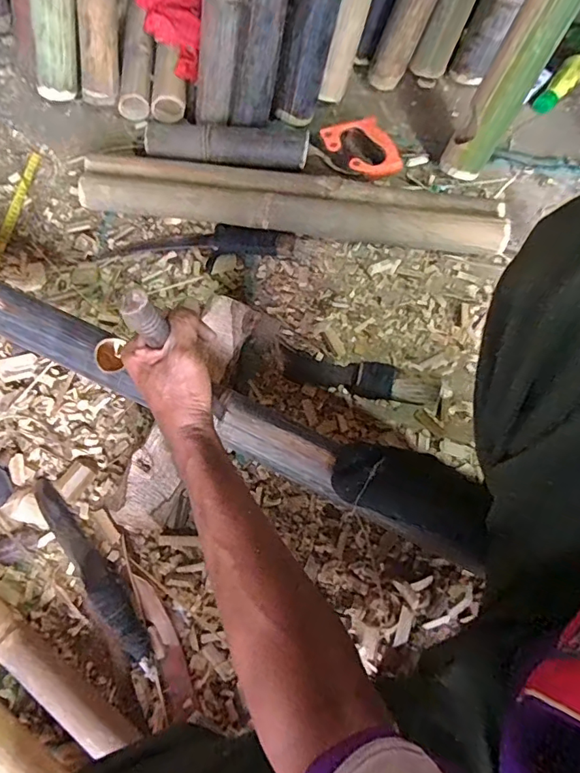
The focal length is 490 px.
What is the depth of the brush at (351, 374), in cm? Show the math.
Edges: (281, 363), (439, 392)
Real size parallel to the image plane ≈ 23.0 cm
Size in the image = sqrt((439 - 281)^2 + (392 - 363)^2) = 161 px
Distance from the camera = focal length * real size / size in the image = 490 * 23.0 / 161 = 70.0 cm
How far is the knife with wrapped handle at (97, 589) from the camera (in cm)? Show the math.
Edges: (40, 477), (154, 681)
Real size parallel to the image plane ≈ 29.8 cm
Size in the image = sqrt((154 - 40)^2 + (681 - 477)^2) = 234 px
Distance from the camera = focal length * real size / size in the image = 490 * 29.8 / 234 = 62.4 cm
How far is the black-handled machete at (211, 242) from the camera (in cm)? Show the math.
Edges: (90, 258), (294, 236)
Real size parallel to the image plane ≈ 32.5 cm
Size in the image = sqrt((294 - 90)^2 + (258 - 236)^2) = 205 px
Distance from the camera = focal length * real size / size in the image = 490 * 32.5 / 205 = 77.7 cm
